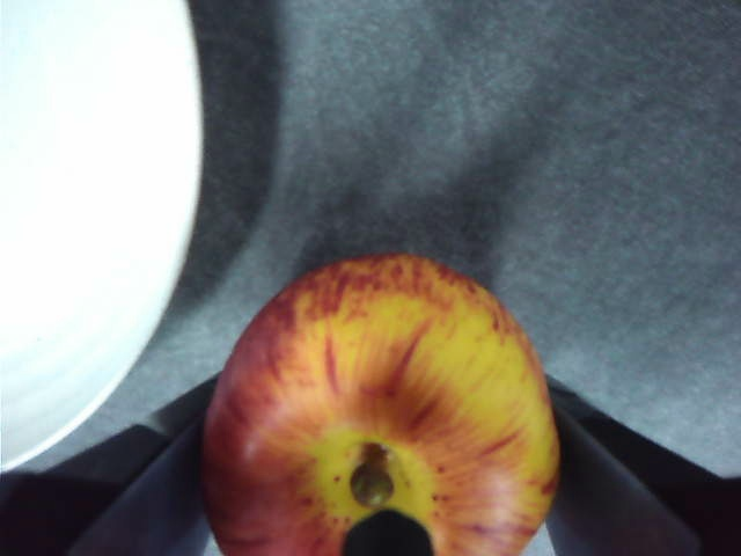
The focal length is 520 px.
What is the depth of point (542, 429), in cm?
8.9
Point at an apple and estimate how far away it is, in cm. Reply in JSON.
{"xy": [382, 387], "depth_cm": 8.3}
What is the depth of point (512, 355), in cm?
8.9
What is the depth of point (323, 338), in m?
0.084
